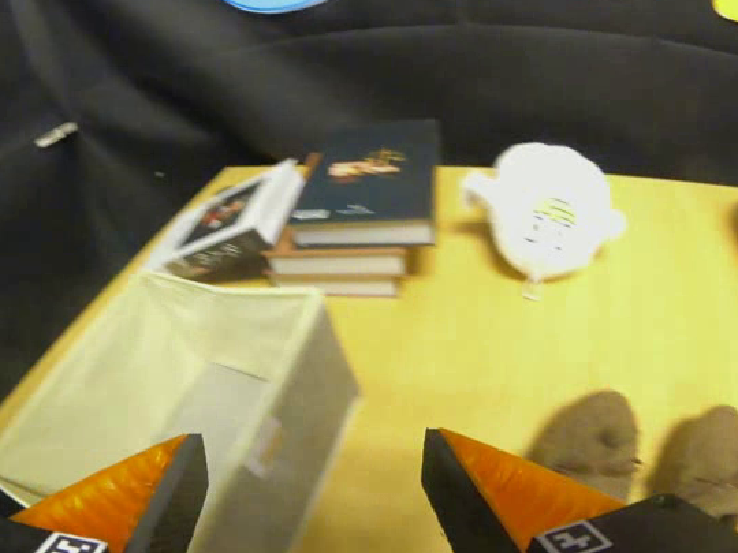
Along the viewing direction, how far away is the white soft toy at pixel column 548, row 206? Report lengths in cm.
about 47.3cm
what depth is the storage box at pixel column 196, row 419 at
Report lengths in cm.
about 43.4cm
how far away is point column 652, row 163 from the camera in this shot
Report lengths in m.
about 0.709m
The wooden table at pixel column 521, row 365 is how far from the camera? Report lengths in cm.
about 43.0cm
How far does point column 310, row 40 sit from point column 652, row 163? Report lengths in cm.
about 69.2cm
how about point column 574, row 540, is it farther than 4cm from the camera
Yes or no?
yes
